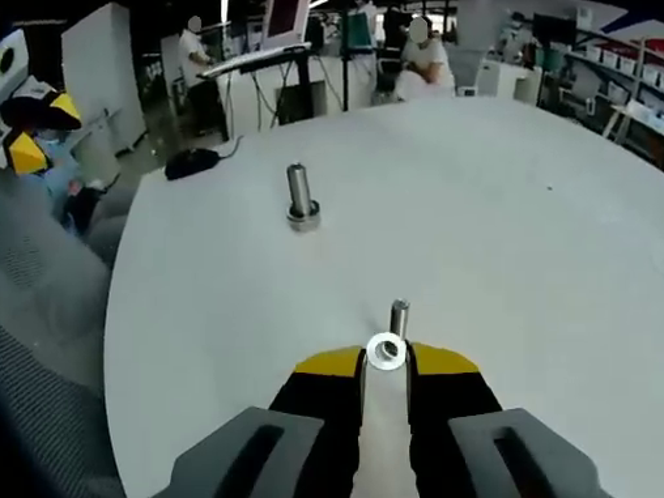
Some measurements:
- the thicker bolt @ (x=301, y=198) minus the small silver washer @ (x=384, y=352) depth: 5.8 inches
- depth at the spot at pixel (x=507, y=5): 106.2 inches
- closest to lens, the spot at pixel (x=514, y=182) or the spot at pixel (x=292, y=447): the spot at pixel (x=292, y=447)
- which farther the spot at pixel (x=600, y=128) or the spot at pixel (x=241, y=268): the spot at pixel (x=600, y=128)
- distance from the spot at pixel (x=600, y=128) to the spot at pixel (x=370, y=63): 151.5 inches
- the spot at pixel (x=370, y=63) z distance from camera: 72.0 inches
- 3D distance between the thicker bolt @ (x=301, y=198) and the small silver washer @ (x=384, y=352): 7.4 inches
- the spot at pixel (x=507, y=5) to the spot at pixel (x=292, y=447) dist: 232.9 inches
